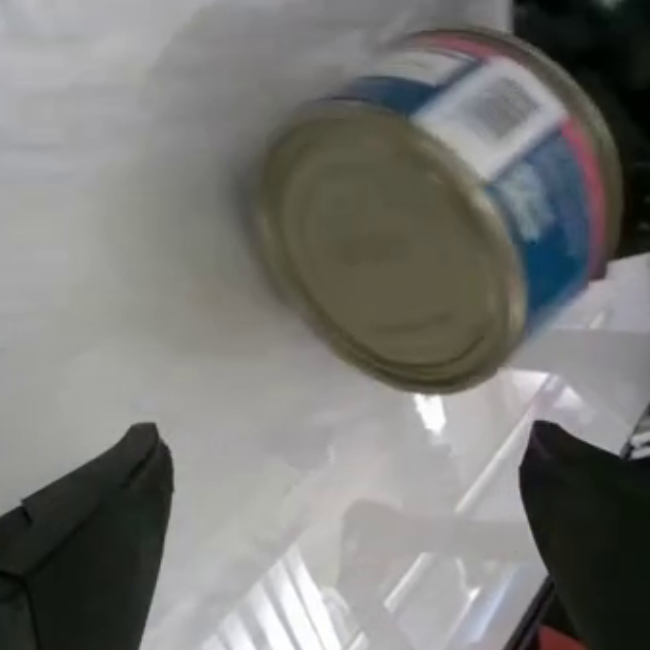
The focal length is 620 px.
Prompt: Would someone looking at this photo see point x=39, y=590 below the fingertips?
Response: yes

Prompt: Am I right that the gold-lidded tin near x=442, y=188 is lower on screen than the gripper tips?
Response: no

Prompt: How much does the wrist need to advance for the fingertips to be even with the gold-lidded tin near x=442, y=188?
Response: 3.4 cm

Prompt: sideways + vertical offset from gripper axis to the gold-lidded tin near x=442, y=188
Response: 2.1 cm right, then 4.3 cm up

